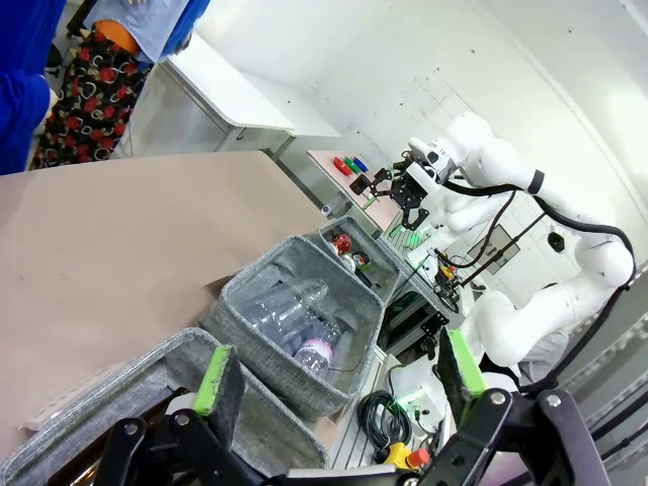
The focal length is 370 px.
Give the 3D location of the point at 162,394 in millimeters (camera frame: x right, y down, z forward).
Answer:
(-181, 163, 363)

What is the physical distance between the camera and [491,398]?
100 mm

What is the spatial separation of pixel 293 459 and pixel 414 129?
3145 millimetres

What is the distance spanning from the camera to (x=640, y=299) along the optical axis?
2.493 metres

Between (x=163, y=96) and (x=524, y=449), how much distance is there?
226.6cm

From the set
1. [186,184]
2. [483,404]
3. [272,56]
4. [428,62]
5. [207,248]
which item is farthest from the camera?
[428,62]

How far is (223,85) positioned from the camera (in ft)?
4.322

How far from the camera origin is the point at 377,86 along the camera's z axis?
305.0cm

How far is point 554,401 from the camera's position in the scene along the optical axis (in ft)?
0.297

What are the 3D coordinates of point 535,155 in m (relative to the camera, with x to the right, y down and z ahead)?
(1.850, -0.816, 2.785)

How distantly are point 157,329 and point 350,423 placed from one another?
521 millimetres

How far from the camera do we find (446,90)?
289.1 cm

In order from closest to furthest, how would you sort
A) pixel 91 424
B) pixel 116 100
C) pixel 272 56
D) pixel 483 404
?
pixel 483 404 → pixel 91 424 → pixel 116 100 → pixel 272 56

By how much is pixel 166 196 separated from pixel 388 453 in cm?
71.6

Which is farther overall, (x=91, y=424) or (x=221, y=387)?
(x=91, y=424)

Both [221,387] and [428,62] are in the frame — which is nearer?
[221,387]

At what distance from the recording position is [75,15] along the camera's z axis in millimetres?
1432

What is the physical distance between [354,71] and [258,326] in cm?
303.5

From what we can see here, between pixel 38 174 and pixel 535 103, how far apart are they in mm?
3328

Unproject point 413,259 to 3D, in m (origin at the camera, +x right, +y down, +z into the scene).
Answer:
(0.487, 0.061, 1.956)

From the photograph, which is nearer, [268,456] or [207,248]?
[268,456]

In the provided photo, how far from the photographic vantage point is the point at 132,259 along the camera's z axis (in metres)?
0.468

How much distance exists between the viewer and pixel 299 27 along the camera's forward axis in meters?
2.287
